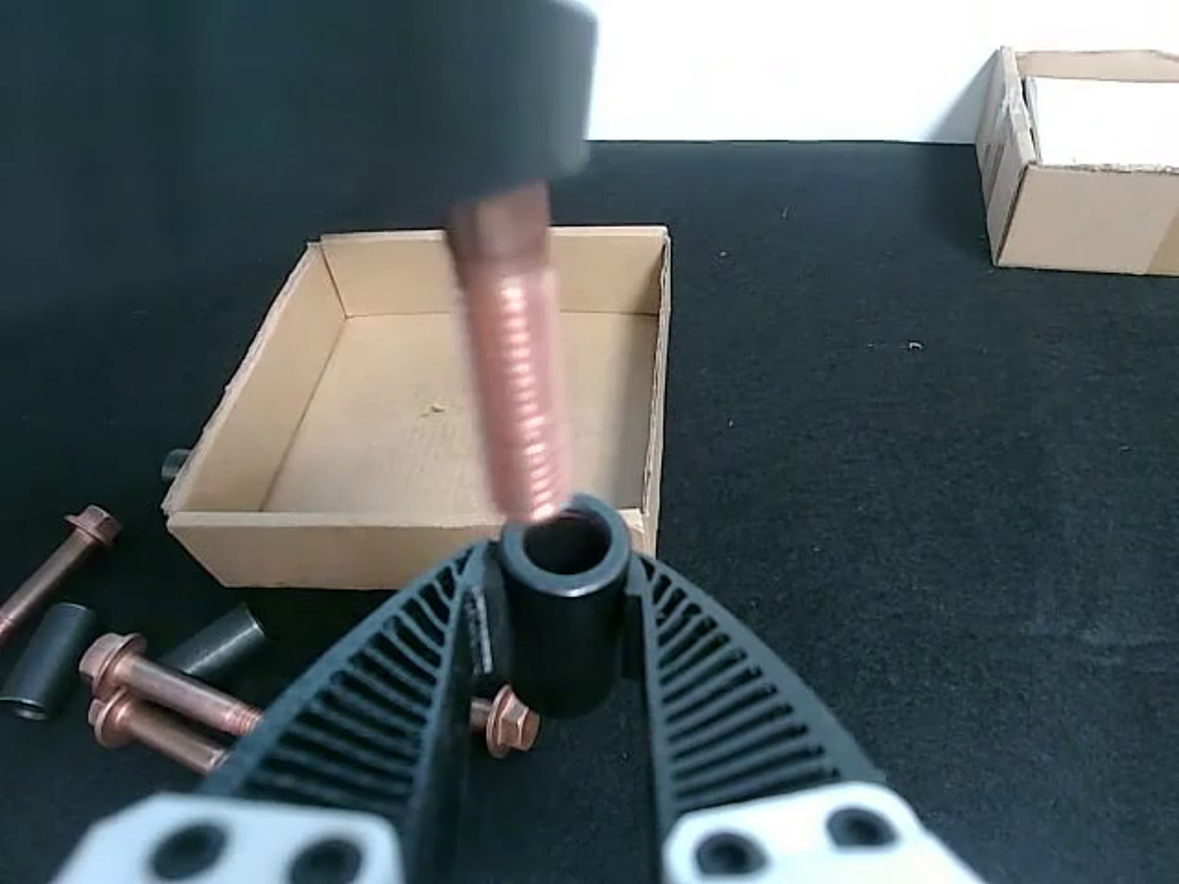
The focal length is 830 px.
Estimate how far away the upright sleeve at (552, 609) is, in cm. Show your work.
Actual size ≈ 1.8 cm
Opposite edges: (507, 616), (626, 600)
Size in the image = sqrt((626 - 507)^2 + (616 - 600)^2) = 120 px
Depth = focal length * actual size / size in the image = 830 * 1.8 / 120 = 12.4 cm
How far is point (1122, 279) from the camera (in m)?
0.366
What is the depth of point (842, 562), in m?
0.274
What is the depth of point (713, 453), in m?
0.312
